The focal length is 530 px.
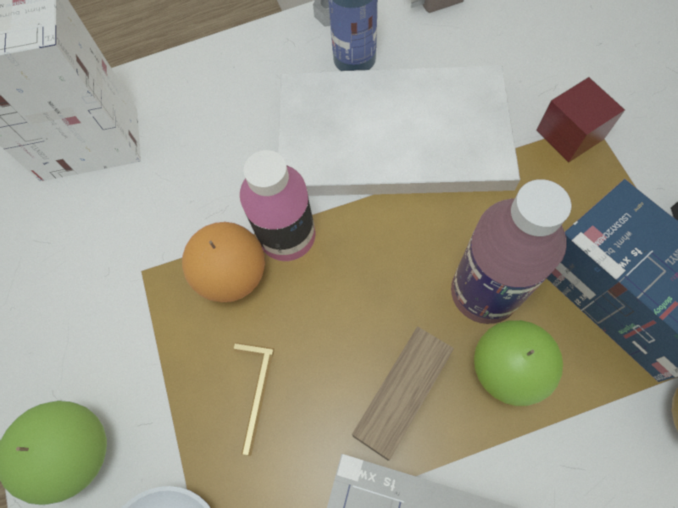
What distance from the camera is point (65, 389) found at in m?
0.432

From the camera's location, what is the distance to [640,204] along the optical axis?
39.1 cm

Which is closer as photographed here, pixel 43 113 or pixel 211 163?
pixel 43 113

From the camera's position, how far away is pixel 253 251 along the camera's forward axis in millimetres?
419

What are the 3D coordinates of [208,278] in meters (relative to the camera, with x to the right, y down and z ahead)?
(-0.100, 0.019, 0.406)

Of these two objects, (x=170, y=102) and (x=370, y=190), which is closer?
(x=370, y=190)

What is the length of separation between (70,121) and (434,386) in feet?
1.216

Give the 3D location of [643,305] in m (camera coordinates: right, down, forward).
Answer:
(0.210, 0.035, 0.365)

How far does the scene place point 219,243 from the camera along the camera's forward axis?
1.339 ft

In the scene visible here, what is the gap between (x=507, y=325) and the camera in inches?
15.24

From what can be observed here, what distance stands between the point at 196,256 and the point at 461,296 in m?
0.209

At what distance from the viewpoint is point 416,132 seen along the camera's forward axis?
1.596 ft

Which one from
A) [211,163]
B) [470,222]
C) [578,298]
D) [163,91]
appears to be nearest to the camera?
[578,298]

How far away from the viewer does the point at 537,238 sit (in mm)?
312

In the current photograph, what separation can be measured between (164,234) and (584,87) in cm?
39.7

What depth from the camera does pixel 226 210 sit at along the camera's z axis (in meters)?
0.488

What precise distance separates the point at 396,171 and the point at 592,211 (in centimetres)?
16.4
